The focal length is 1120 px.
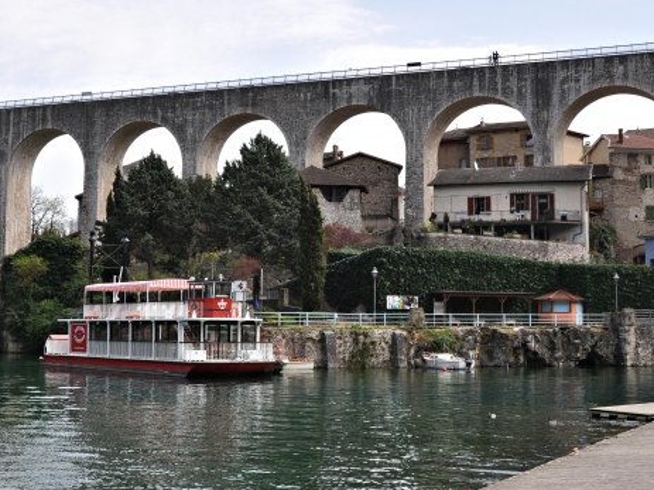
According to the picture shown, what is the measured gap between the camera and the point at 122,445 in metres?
23.8

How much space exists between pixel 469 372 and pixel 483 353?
350 cm

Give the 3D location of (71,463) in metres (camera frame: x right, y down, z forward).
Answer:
(-4.87, 4.18, 21.26)

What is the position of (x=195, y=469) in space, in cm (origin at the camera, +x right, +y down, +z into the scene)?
(-244, 416, 2082)

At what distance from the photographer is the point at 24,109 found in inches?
2975

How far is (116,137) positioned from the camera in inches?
2889

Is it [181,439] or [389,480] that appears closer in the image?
[389,480]

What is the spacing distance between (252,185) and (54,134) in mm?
22070

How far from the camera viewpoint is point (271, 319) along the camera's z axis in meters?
49.6

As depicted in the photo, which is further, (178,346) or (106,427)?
(178,346)

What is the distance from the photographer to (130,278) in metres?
59.2

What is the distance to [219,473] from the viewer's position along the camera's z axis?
802 inches

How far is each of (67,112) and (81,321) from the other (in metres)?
29.4

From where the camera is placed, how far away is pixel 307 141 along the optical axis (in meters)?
67.7

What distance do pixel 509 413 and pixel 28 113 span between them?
53.2 meters

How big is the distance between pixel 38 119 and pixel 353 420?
52349 mm

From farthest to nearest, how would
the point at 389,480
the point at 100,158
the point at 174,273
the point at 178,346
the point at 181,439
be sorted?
the point at 100,158, the point at 174,273, the point at 178,346, the point at 181,439, the point at 389,480

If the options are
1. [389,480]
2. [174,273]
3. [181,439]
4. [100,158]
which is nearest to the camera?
[389,480]

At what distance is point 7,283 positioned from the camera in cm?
6462

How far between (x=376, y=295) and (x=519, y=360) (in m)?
7.69

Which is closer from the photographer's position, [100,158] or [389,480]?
[389,480]

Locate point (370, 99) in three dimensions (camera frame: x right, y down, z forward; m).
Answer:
(2.59, -8.62, 66.49)

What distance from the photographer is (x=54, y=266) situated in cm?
6334
